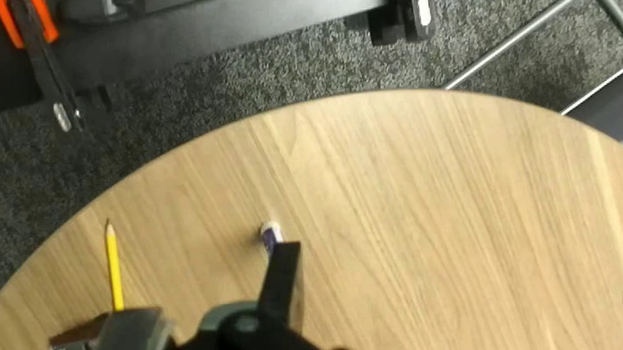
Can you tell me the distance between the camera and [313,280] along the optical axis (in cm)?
54.8

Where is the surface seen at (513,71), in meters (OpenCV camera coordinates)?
(0.450, -0.231, 1.315)

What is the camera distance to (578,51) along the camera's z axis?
1.327 metres

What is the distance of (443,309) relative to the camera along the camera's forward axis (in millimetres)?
574

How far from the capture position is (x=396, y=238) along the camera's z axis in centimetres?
55.1

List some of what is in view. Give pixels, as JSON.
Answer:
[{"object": "standing marker", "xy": [270, 234]}]

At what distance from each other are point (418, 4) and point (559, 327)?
0.373 m

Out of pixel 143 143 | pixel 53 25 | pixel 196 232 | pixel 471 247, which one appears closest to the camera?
pixel 53 25

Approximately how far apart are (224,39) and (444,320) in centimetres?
33.6

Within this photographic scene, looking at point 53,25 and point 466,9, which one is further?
point 466,9

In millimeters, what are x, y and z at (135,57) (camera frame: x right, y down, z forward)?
(-123, -83, 441)

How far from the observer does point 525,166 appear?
1.814ft

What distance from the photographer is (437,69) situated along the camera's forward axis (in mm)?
1273

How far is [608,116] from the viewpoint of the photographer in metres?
0.851

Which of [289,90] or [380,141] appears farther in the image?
[289,90]

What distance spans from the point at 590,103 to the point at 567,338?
1.419 ft

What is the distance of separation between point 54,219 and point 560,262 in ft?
3.256

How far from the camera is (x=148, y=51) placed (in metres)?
0.441
